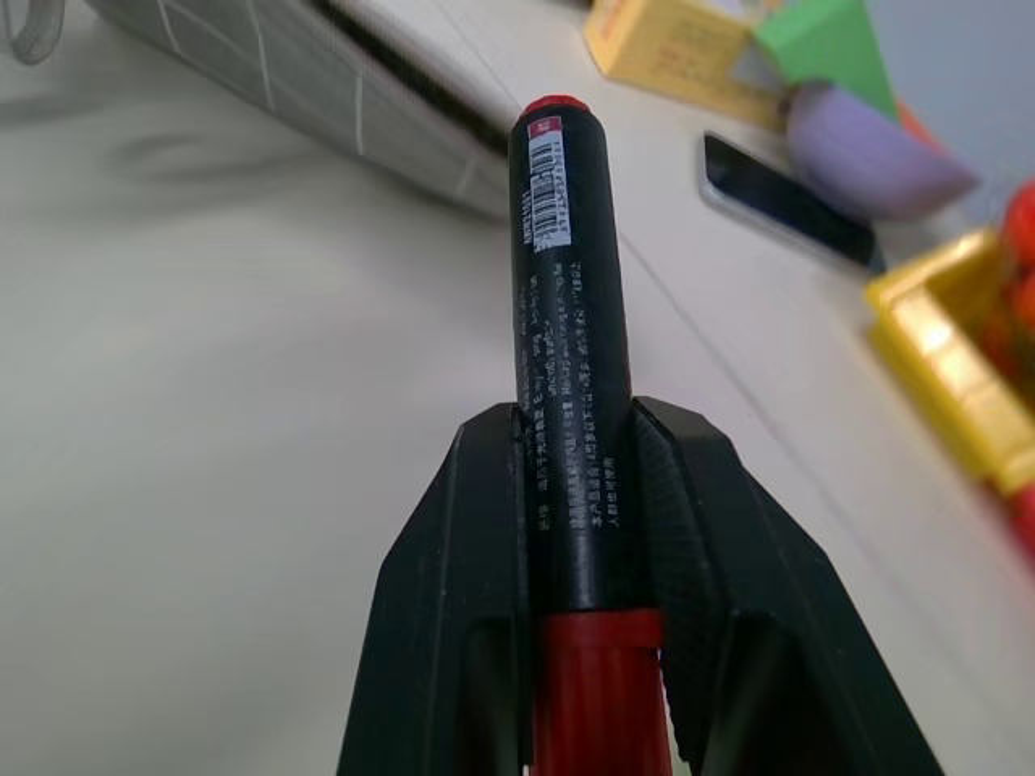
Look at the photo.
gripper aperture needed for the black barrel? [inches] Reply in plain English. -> Something like 0.6 inches.
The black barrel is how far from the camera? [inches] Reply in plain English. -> Maybe 3.1 inches.
